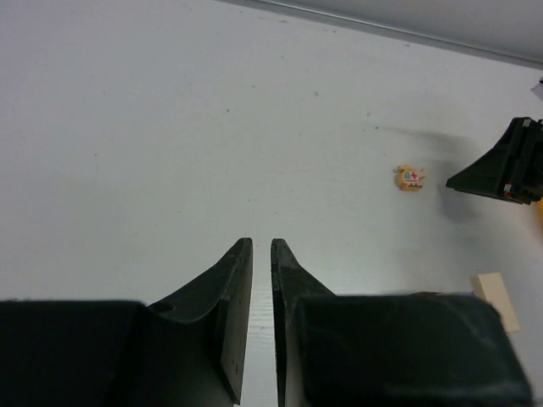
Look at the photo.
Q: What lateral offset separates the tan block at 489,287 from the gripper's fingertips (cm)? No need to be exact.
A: right 22
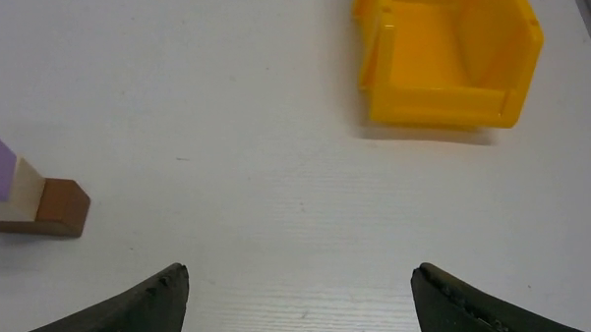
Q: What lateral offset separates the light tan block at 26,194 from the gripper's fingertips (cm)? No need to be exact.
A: left 16
